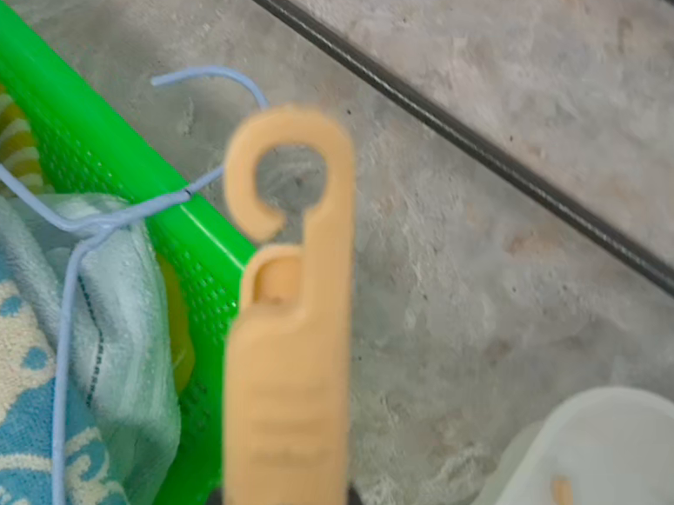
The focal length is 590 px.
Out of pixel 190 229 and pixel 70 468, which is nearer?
pixel 70 468

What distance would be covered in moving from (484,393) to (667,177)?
0.610 ft

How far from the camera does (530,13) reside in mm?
415

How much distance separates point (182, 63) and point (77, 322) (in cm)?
20.5

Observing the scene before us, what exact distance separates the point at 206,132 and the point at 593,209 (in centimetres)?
24.7

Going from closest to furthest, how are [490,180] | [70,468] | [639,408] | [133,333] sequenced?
[70,468] → [133,333] → [639,408] → [490,180]

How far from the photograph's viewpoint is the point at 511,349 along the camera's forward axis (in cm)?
34.5

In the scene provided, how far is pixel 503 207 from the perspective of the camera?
36.9 centimetres

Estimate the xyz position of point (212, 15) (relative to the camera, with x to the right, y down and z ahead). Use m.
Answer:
(-0.086, -0.151, 0.379)

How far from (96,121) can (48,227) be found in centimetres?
4.6

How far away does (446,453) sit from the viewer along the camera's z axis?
32.5 cm

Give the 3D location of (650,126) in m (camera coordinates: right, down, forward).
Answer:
(0.209, -0.081, 0.400)

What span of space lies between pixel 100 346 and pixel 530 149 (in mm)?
287

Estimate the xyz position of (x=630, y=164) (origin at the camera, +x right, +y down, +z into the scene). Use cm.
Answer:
(18.9, -5.5, 39.0)

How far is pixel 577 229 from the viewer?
363 millimetres

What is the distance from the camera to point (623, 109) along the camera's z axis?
40.2 centimetres

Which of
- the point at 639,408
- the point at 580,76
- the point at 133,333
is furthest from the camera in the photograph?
the point at 580,76

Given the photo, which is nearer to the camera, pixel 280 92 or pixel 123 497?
pixel 123 497

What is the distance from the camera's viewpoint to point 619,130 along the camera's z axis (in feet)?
1.30

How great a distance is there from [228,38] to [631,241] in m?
0.28

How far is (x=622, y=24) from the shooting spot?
421 millimetres

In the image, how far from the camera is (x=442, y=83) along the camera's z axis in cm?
38.8

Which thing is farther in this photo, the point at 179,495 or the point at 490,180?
the point at 490,180
